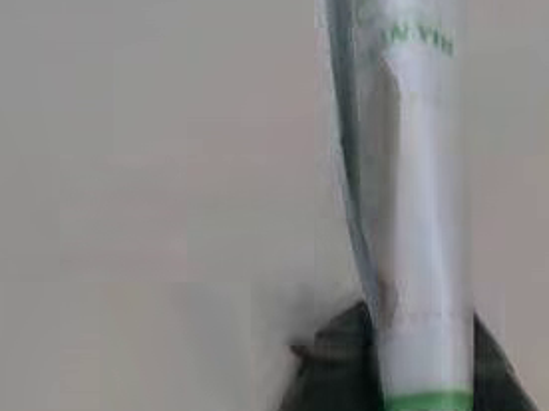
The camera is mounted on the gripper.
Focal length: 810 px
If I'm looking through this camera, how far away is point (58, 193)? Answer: The depth is 13.9 in.
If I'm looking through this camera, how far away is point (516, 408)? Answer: The depth is 2.8 in.
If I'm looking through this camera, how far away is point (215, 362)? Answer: The depth is 10.8 in.
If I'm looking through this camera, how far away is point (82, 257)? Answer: The depth is 12.7 in.
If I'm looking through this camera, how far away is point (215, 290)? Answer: The depth is 11.7 in.
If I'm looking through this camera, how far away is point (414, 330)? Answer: The depth is 2.7 in.
